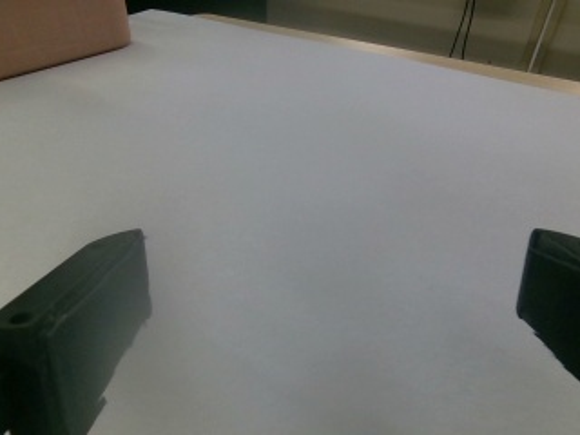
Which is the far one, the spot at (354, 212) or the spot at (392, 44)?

spot at (392, 44)

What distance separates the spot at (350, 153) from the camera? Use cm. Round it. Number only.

27

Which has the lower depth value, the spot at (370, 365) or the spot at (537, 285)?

spot at (537, 285)

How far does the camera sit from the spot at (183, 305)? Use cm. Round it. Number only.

17

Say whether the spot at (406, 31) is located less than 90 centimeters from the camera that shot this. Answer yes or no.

no

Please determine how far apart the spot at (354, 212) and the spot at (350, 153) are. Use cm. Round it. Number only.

6

